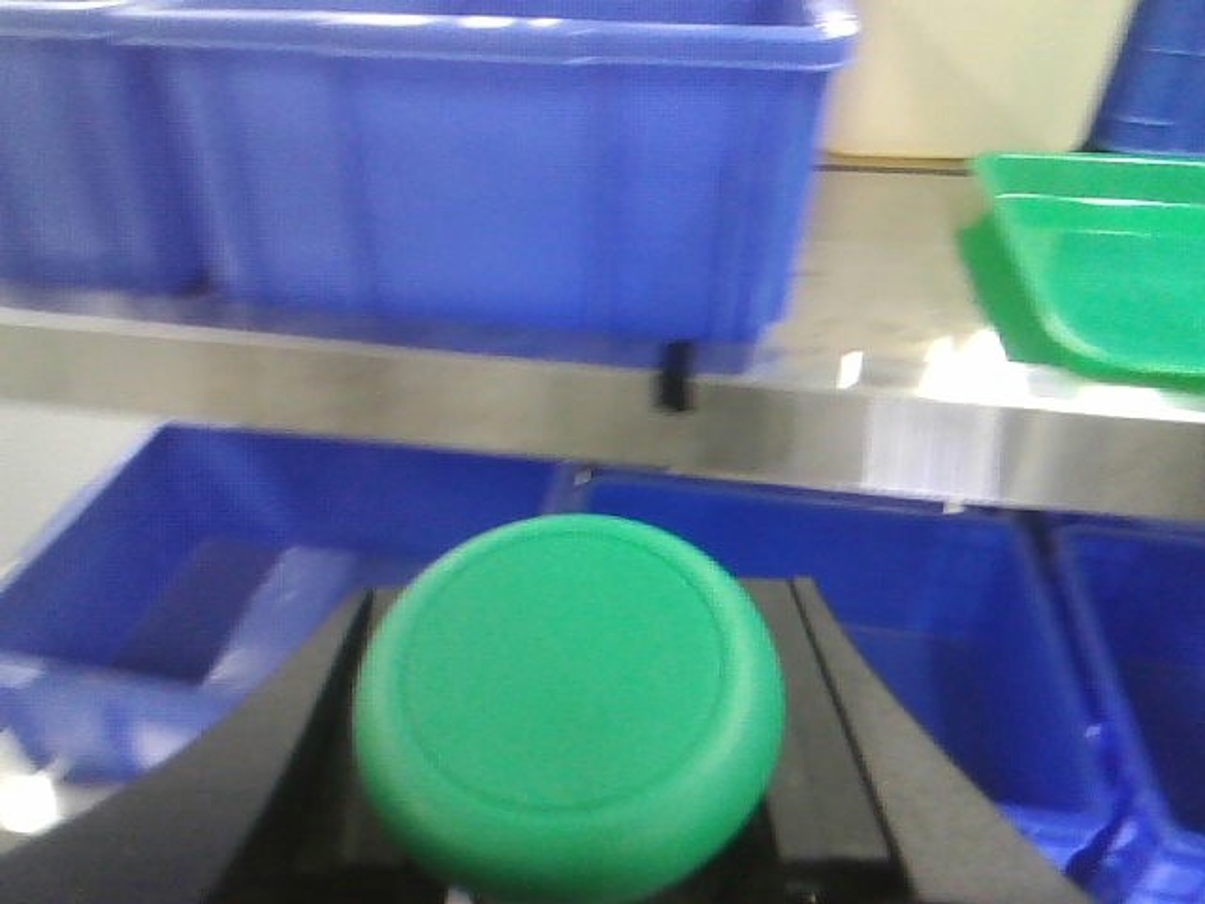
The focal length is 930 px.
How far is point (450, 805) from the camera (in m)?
0.07
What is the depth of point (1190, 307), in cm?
54.2
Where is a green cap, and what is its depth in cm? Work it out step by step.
Pixel: (571, 688)
Endpoints: (354, 708), (782, 708)
Size in the image = 782 - 354 = 428 px
True size ≈ 3.8 cm
Depth = focal length × true size / size in the image = 930 × 3.8 / 428 = 8.3 cm
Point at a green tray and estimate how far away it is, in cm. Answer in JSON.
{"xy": [1085, 253], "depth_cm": 60.9}
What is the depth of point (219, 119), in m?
0.47
